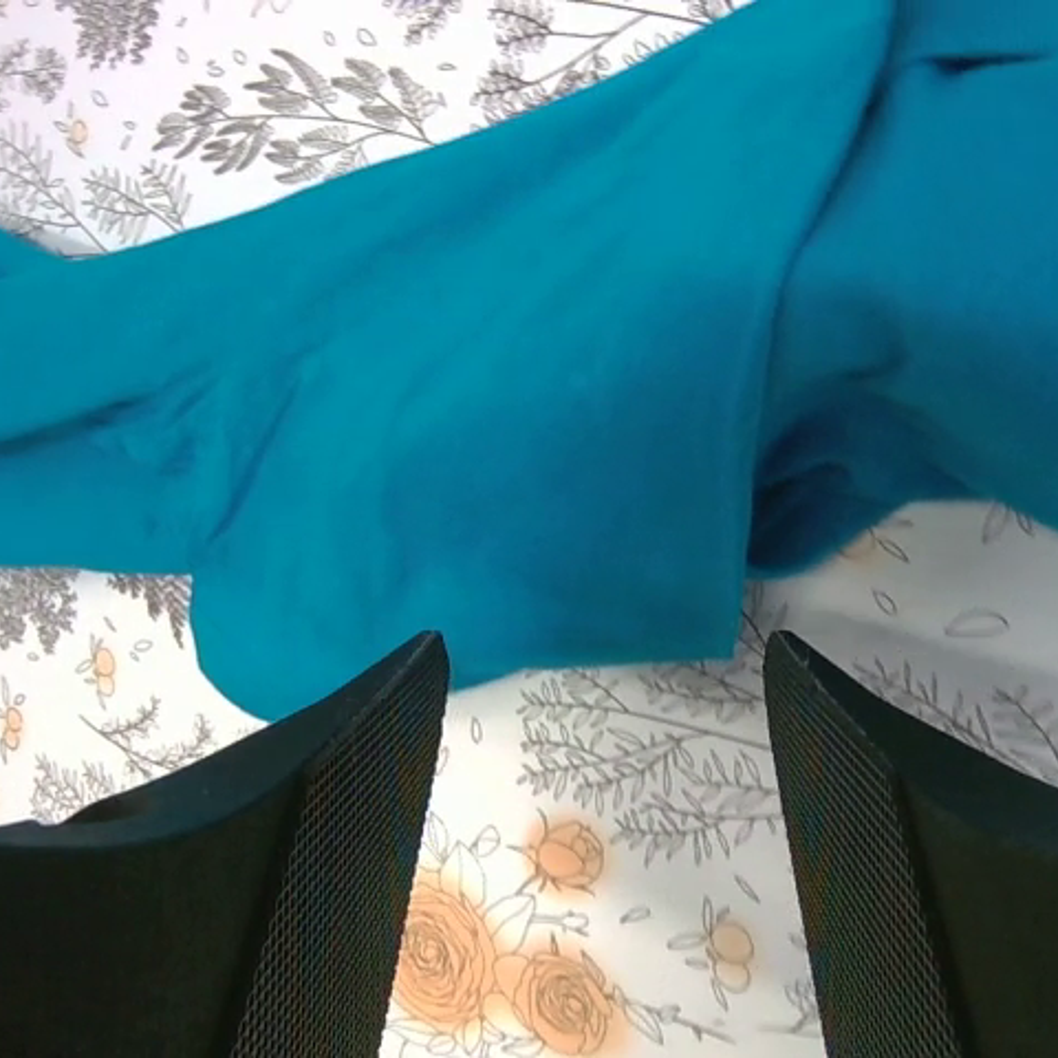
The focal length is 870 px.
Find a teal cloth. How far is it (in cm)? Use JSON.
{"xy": [261, 439], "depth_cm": 22.1}
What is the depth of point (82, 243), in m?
0.284
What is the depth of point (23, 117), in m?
0.294
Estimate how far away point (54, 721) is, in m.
0.307
